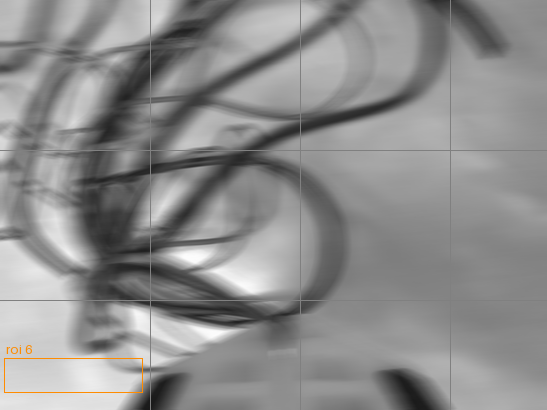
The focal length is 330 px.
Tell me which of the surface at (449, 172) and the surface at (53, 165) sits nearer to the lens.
surface at (449, 172)
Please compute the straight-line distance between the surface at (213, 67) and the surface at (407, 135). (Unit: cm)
6.9
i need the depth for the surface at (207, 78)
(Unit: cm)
11.6
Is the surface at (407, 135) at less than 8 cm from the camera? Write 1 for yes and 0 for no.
0
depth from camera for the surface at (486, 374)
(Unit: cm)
10.4
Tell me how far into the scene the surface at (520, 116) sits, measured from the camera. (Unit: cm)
9.8
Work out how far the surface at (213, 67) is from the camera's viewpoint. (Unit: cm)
11.6
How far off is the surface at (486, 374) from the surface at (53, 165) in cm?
17.1
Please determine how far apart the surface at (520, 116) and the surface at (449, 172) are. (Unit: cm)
2.6
